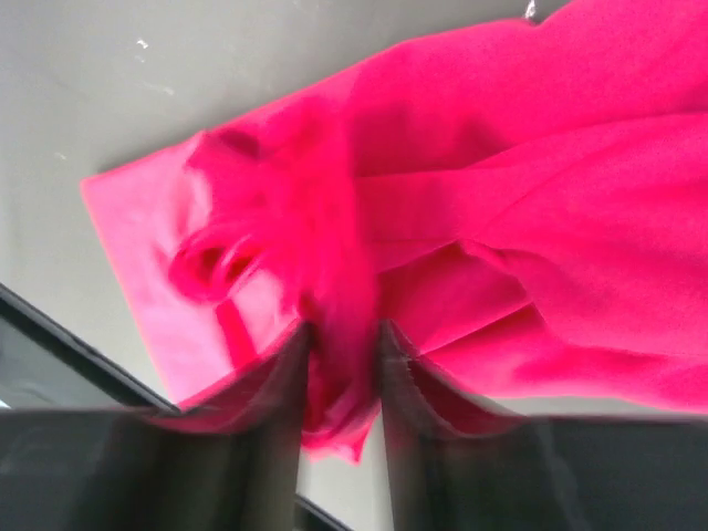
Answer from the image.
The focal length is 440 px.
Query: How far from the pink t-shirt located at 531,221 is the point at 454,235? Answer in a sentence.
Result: Going straight from the point at 454,235 to the pink t-shirt located at 531,221 covers 24 millimetres.
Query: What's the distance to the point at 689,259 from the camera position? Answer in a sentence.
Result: The distance from the camera to the point at 689,259 is 117 millimetres.
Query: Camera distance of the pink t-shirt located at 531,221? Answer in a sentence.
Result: The pink t-shirt located at 531,221 lies at roughly 132 millimetres from the camera.
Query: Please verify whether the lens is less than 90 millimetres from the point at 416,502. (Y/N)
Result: Y
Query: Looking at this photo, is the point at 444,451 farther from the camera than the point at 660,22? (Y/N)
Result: N
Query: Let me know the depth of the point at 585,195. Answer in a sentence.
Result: The camera sees the point at 585,195 at a depth of 123 millimetres.
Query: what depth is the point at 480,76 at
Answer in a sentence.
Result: The point at 480,76 is at a depth of 132 millimetres.
